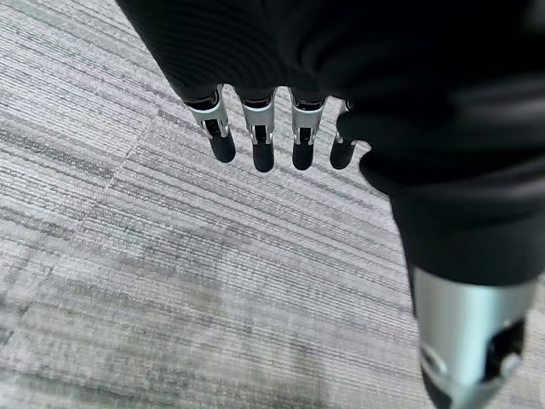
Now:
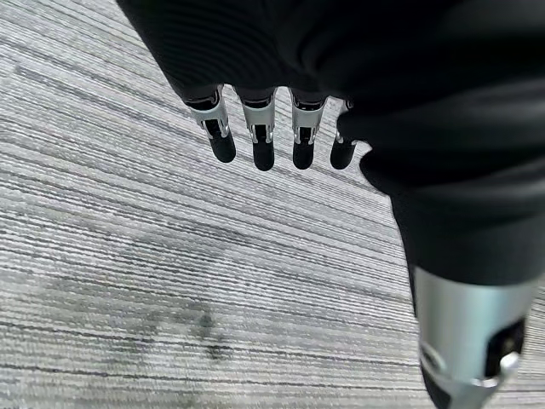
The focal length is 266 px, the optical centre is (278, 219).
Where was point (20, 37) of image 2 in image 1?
[159, 86]
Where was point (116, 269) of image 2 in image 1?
[226, 272]
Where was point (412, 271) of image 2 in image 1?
on the gripper
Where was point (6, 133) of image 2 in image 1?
[156, 164]
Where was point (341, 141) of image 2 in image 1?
on the gripper
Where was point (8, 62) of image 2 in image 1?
[154, 107]
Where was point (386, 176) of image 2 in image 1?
on the gripper
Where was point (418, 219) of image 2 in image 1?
on the gripper
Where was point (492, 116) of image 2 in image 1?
on the gripper
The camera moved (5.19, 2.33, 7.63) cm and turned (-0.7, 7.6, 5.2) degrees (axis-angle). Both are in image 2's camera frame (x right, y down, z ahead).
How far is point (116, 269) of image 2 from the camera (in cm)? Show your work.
In image 1: (226, 272)
Lens distortion: small
With the camera's turn undone = (226, 272) rotated by (0.7, -7.6, -5.2) degrees = (194, 277)
Parallax in x = 194 - 116 = 78 px
Pixels from centre = 194 - 278 = -84 px
Depth = (focal length * move right - pixels from centre * move ahead) / parallax = (266 * 5.19 - (-84) * 7.63) / 78 = (1380.54 - (-640.92)) / 78 = 2021.46 / 78 = 25.9 cm
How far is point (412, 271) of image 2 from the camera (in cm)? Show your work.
In image 1: it moves with the camera, so can't triangulate
Depth by eye ≈ 7.5 cm
